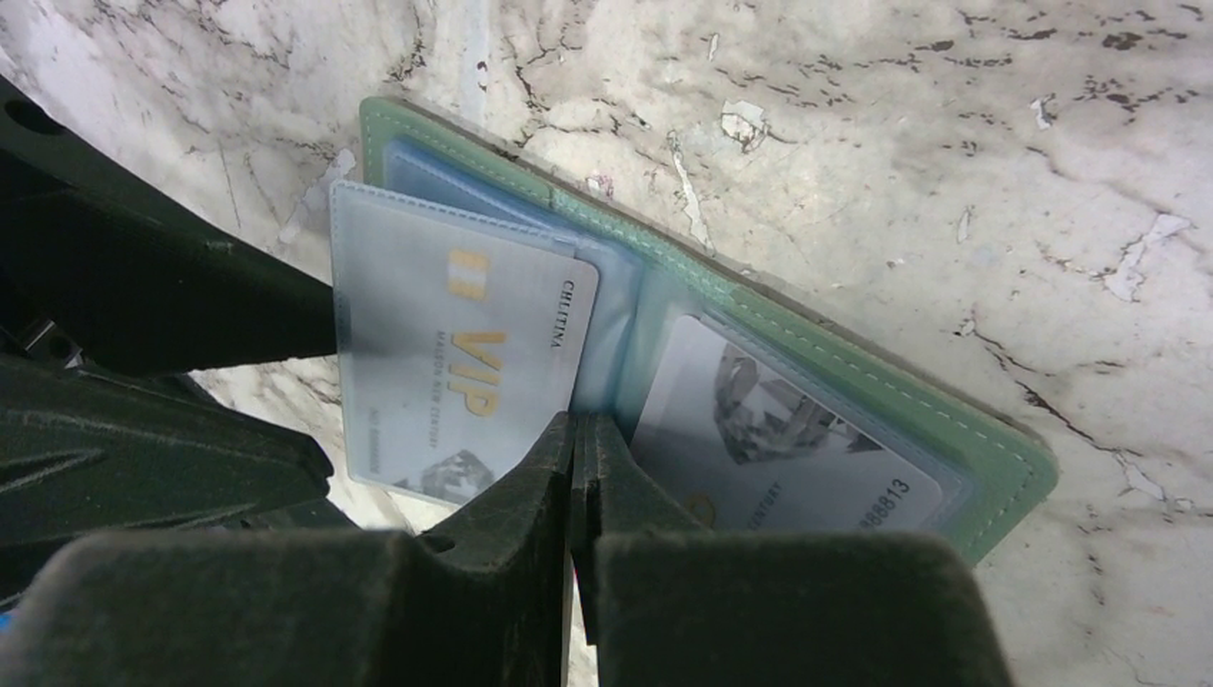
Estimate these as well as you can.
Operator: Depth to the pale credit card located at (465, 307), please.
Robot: around 13.6 cm
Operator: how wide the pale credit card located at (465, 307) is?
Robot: around 5.7 cm
